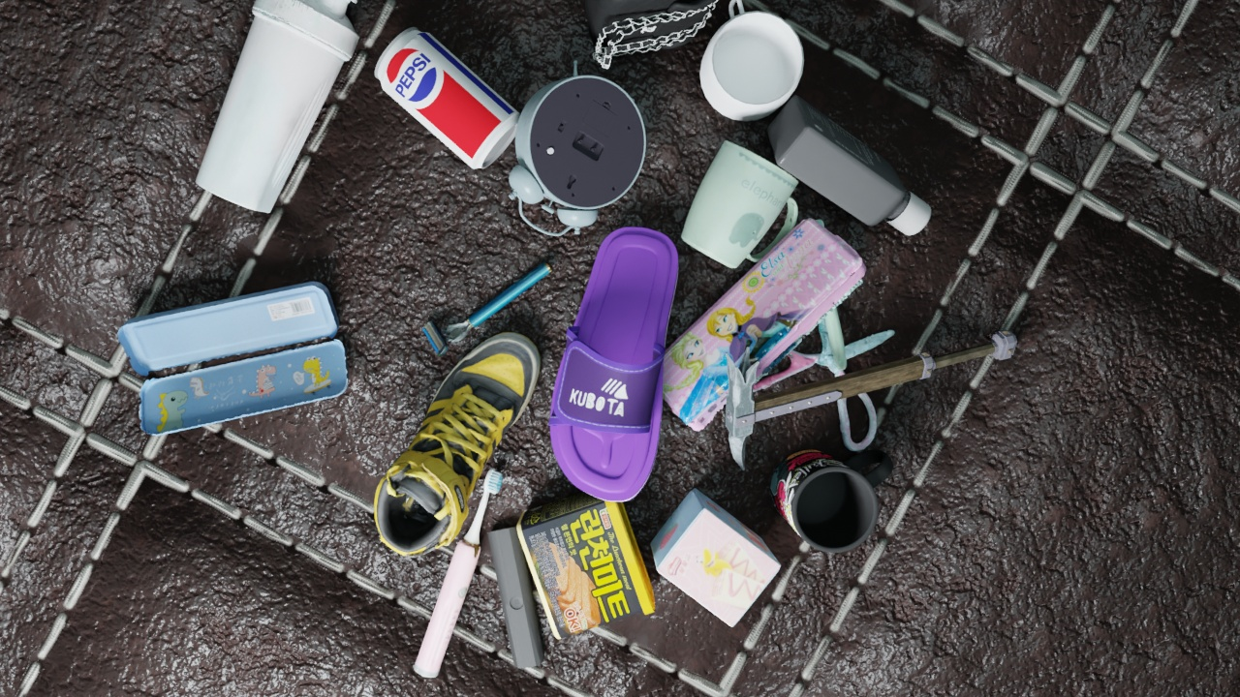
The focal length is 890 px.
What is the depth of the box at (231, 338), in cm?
88.1
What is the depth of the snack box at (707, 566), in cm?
87.8
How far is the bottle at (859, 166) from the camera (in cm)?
85.7
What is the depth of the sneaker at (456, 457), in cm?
85.0
